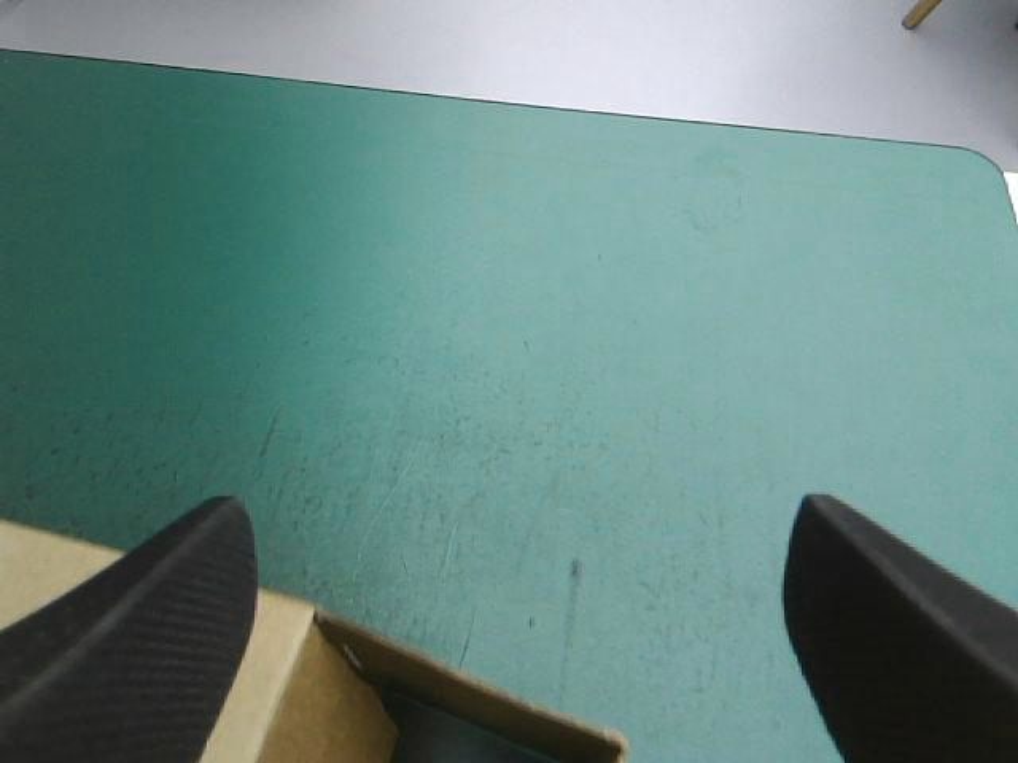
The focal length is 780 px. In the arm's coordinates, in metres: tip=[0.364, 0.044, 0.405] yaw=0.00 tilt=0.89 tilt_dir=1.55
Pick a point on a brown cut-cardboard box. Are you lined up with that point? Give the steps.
Brown cut-cardboard box: at (315, 671)
Spot straight below the gripper: (480, 724)
Offset right in the picture ≈ -0.058 m
Offset up in the picture ≈ 0.003 m
Picture right, in the arm's axes = (cos(yaw), sin(yaw)) = (cos(0.00), sin(0.00)) = (1.000, 0.000)
Picture up, in the arm's axes = (-sin(yaw), cos(yaw)) = (0.000, 1.000)
Move = offset right · picture right + offset up · picture up = -0.058 · (1.000, 0.000) + 0.003 · (0.000, 1.000) = (-0.058, 0.003) m
New position = tip + move = (0.364, 0.044) + (-0.058, 0.003) = (0.306, 0.047) m
Length of the move = √((-0.058)² + 0.003²) = 0.058 m
Lined up (within 0.02 m)? 0.058 ≥ 0.02, so no
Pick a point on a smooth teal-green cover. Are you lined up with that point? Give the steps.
Smooth teal-green cover: at (520, 369)
Spot straight below the gripper: (480, 724)
Offset right in the picture ≈ 0.019 m
Offset up in the picture ≈ 0.209 m
Picture right, in the arm's axes = (cos(yaw), sin(yaw)) = (cos(0.00), sin(0.00)) = (1.000, 0.000)
Picture up, in the arm's axes = (-sin(yaw), cos(yaw)) = (0.000, 1.000)
Move = offset right · picture right + offset up · picture up = 0.019 · (1.000, 0.000) + 0.209 · (0.000, 1.000) = (0.019, 0.209) m
New position = tip + move = (0.364, 0.044) + (0.019, 0.209) = (0.383, 0.253) m
Length of the move = √(0.019² + 0.209²) = 0.210 m
Lined up (within 0.02 m)? 0.210 ≥ 0.02, so no
